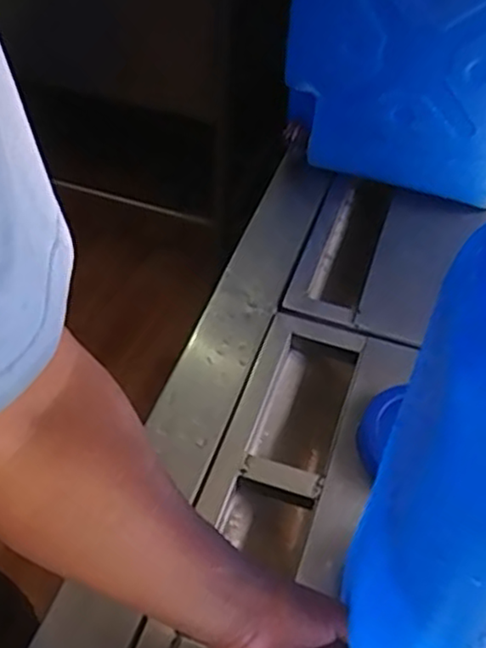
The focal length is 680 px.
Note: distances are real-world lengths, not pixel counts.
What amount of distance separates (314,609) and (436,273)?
0.56m

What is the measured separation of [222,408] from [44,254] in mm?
404

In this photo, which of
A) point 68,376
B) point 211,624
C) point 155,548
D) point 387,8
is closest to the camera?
point 68,376

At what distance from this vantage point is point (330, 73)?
85.3cm

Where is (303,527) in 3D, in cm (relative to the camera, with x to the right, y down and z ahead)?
(6.1, 20.6, 69.9)

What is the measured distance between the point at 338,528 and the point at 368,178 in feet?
1.72

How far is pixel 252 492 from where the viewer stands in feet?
2.21

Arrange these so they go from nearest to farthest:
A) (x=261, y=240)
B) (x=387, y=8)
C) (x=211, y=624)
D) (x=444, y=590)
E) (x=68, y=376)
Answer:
(x=444, y=590) → (x=68, y=376) → (x=211, y=624) → (x=387, y=8) → (x=261, y=240)

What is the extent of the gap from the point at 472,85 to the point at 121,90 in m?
1.03

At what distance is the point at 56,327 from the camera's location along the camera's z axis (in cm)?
32.9

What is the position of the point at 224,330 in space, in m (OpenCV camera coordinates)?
(-0.022, 0.007, 0.786)

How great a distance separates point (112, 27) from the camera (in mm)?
1548

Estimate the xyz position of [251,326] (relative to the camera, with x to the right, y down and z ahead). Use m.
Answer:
(0.010, 0.002, 0.790)

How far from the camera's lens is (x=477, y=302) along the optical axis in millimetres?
258

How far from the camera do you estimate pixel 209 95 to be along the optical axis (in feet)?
4.84

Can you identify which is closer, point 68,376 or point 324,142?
point 68,376

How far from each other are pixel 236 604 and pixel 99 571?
11.2cm

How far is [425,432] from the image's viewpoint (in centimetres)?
31.2

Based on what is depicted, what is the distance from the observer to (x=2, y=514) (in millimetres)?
342

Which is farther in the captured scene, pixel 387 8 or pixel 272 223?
pixel 272 223

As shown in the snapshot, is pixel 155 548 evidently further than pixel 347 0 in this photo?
No

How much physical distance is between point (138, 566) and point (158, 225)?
134.4 cm

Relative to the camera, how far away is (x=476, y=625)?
0.29 m
